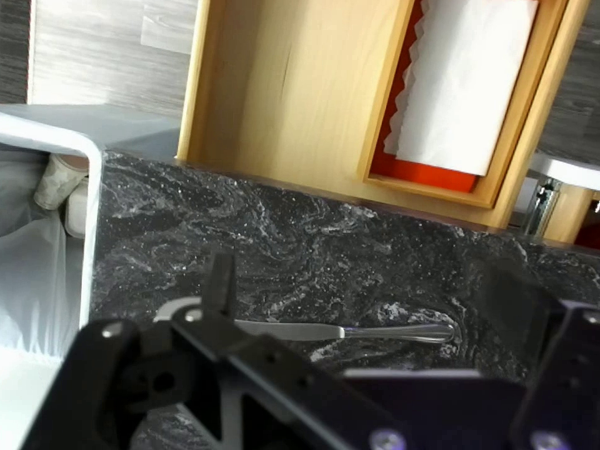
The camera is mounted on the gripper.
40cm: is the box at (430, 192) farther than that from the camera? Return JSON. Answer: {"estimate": true}
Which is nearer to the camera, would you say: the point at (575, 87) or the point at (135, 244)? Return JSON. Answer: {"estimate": "point at (135, 244)"}
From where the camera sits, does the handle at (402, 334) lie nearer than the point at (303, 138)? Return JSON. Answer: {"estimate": true}
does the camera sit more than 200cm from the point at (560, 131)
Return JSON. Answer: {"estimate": false}
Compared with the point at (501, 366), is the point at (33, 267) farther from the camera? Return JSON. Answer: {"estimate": true}
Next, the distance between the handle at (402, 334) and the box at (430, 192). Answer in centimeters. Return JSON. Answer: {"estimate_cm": 17.0}
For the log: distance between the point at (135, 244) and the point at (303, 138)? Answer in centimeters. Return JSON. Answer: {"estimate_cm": 24.0}
